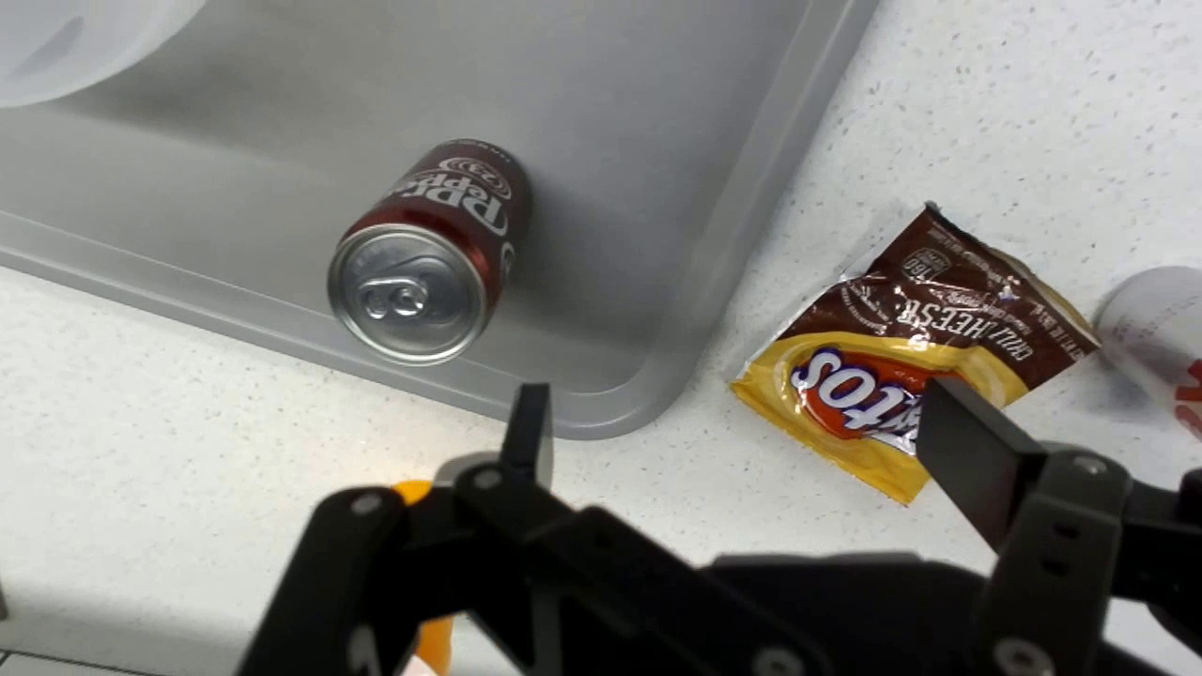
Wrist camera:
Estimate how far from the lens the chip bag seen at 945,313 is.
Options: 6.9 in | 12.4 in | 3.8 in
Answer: 12.4 in
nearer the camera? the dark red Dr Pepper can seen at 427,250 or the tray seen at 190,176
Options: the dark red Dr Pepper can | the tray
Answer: the dark red Dr Pepper can
